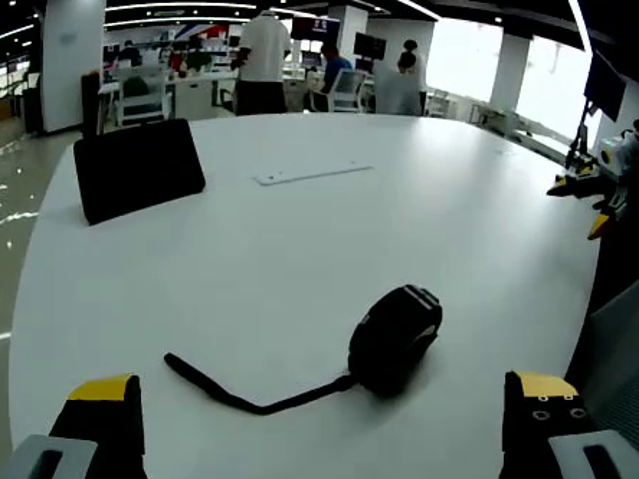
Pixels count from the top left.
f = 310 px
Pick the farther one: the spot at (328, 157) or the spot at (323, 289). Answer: The spot at (328, 157), I'd say.
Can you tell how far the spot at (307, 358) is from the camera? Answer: Approximately 27.2 centimeters.
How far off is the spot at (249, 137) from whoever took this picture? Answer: Somewhere near 80.6 centimeters.
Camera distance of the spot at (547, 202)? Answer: Roughly 71.5 centimeters.
